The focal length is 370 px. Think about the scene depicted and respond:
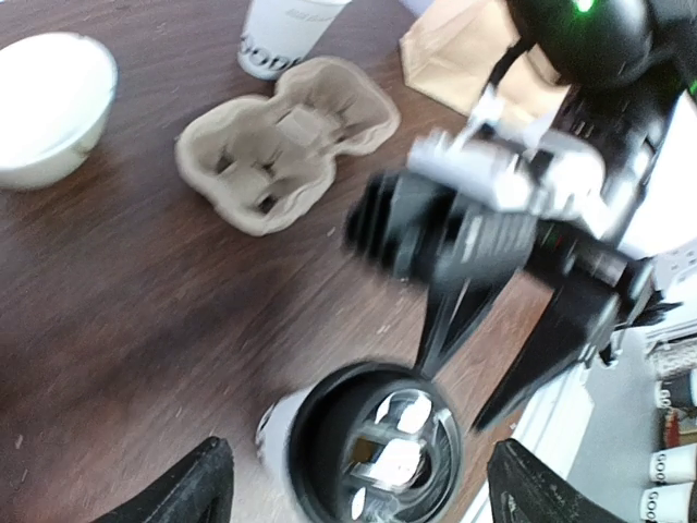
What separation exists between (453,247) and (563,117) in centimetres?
11.8

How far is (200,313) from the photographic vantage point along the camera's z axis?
9.07 inches

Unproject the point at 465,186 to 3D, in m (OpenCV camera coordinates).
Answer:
(0.026, -0.020, 0.083)

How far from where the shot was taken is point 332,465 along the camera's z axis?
4.79 inches

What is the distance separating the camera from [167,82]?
0.267 meters

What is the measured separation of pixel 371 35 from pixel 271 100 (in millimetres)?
281

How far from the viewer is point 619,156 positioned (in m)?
0.122

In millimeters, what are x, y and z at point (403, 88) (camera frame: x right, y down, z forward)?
(58, -237, 431)

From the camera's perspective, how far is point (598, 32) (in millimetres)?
88

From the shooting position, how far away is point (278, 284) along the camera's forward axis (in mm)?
266

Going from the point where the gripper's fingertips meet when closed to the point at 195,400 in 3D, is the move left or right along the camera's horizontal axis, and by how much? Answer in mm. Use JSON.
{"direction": "left", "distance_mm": 106}

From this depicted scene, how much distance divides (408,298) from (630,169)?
0.731 ft

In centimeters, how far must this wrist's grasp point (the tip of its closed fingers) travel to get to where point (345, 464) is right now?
3.5

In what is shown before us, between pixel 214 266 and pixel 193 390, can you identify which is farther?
pixel 214 266

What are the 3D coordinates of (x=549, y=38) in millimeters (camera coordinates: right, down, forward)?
(69, -84, 101)

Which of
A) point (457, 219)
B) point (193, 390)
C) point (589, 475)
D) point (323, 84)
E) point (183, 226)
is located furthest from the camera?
point (589, 475)

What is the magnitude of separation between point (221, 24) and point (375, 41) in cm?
21.8

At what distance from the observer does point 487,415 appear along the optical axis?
15.0 centimetres

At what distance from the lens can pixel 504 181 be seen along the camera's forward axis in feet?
0.265

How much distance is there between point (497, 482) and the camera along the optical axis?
0.291 feet

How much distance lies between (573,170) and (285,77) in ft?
0.871

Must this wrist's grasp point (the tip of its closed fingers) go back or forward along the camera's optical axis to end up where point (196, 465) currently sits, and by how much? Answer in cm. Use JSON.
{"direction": "back", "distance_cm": 1.9}

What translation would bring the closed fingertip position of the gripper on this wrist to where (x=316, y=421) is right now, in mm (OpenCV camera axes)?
(-18, 5, 41)

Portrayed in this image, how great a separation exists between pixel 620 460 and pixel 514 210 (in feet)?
2.012

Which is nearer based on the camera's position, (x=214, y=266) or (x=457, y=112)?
(x=214, y=266)

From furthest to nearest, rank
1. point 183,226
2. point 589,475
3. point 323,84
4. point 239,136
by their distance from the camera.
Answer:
point 589,475 > point 323,84 > point 239,136 > point 183,226

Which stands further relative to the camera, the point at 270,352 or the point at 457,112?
the point at 457,112
